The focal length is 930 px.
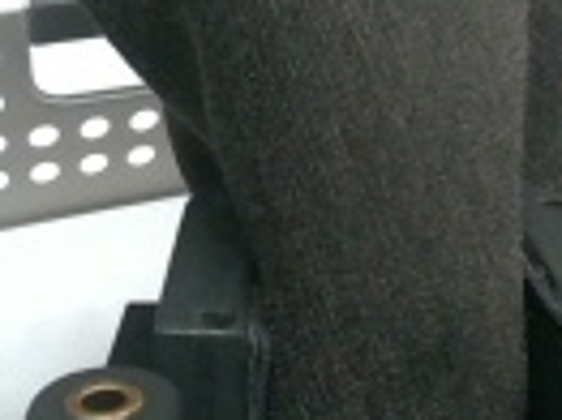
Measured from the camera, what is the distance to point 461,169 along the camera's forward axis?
3.13 inches

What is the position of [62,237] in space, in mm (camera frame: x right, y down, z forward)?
(-68, 9, 292)

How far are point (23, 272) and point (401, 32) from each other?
0.742 ft

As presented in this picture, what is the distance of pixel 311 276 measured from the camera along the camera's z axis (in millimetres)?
80

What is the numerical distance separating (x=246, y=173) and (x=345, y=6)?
0.055 ft

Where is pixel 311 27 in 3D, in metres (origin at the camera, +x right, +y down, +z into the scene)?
(0.002, -0.015, 0.076)

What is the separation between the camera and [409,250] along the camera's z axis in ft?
0.258

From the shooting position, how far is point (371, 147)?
78 mm

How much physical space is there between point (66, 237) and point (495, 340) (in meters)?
0.229

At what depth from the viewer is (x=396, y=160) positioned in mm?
78

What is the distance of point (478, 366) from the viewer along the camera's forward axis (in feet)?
0.261

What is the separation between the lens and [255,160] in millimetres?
80

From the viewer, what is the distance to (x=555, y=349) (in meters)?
0.079

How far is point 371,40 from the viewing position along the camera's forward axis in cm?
7.7

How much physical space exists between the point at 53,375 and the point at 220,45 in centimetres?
20.5

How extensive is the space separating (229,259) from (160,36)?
0.074 ft

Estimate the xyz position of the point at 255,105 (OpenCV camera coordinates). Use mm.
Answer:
(-2, -9, 79)

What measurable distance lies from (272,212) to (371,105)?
0.013 m
